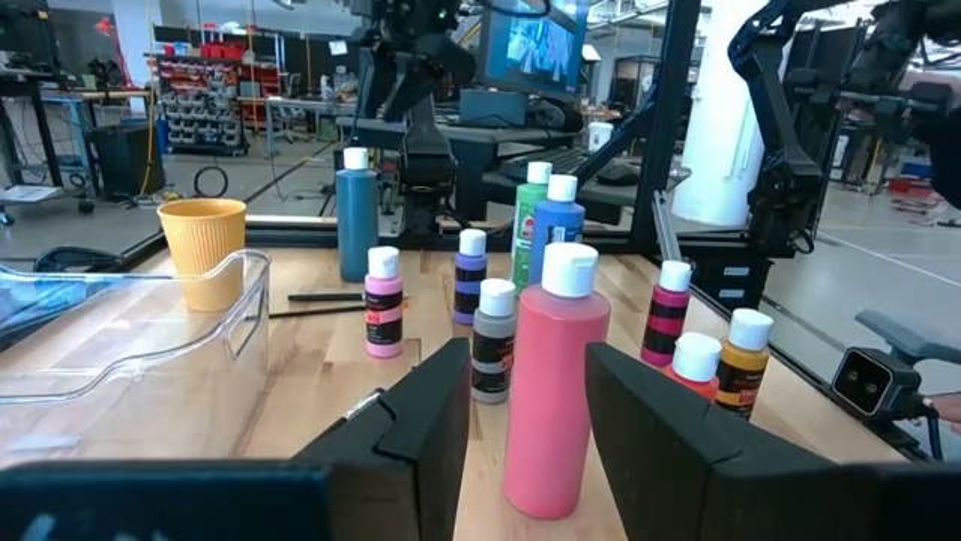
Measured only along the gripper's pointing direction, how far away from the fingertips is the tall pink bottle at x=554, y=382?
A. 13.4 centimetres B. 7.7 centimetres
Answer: A.
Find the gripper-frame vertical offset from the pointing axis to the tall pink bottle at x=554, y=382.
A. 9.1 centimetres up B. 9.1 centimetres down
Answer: B.
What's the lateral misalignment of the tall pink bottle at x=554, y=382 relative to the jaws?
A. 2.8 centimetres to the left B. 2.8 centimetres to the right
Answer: B.
